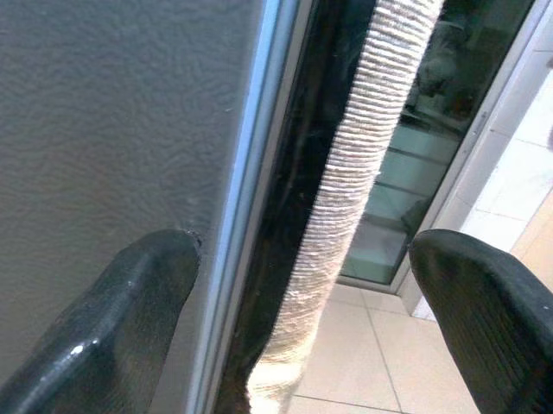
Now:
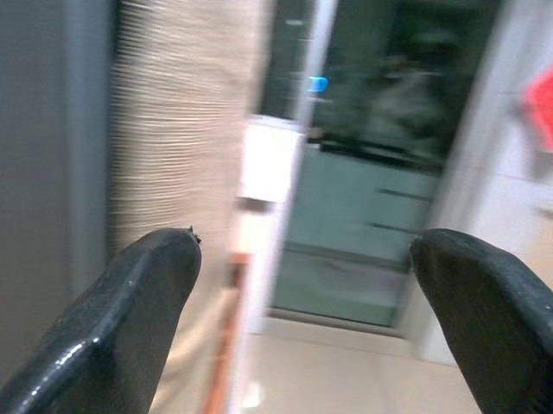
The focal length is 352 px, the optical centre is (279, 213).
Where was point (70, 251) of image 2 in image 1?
hidden
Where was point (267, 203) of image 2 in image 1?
hidden
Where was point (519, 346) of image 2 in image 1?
on the gripper
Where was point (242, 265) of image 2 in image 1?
hidden
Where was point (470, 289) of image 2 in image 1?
on the gripper
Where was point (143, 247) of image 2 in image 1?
on the gripper
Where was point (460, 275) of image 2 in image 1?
on the gripper
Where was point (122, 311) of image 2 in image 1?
on the gripper
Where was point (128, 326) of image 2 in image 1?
on the gripper
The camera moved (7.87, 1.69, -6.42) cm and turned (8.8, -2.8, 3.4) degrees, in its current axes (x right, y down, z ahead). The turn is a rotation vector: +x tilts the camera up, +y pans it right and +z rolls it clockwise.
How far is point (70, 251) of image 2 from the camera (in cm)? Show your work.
Match in image 1: hidden, so can't triangulate
Depth: about 17.1 cm
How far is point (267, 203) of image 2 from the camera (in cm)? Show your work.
Match in image 1: hidden, so can't triangulate
Depth: about 70.8 cm
